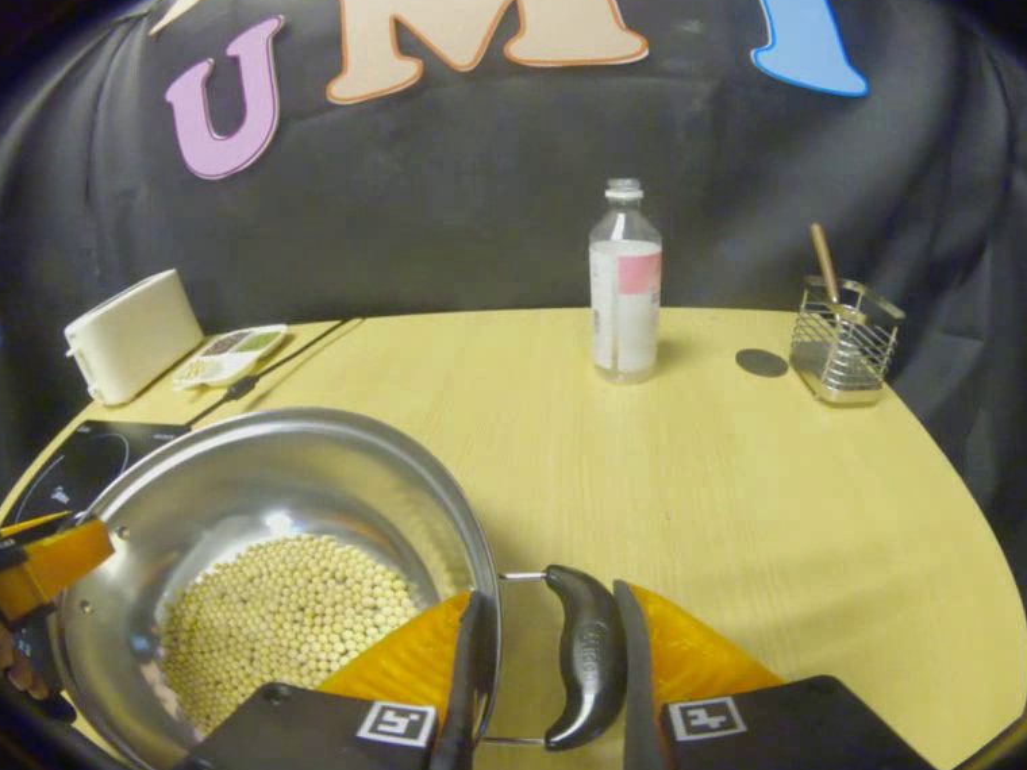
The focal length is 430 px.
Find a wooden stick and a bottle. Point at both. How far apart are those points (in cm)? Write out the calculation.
Wooden stick: at (819, 241), depth ≈ 33.1 cm
Bottle: at (622, 237), depth ≈ 32.3 cm
Difference across the image ≈ 20.9 cm
Depth difference = 33.1 - 32.3 = 0.8 cm
Distance = sqrt(difference across the image^2 + depth difference^2) = sqrt(20.9^2 + 0.8^2) = 20.9 cm
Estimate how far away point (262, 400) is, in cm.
42.7
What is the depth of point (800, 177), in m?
0.371
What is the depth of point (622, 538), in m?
0.257
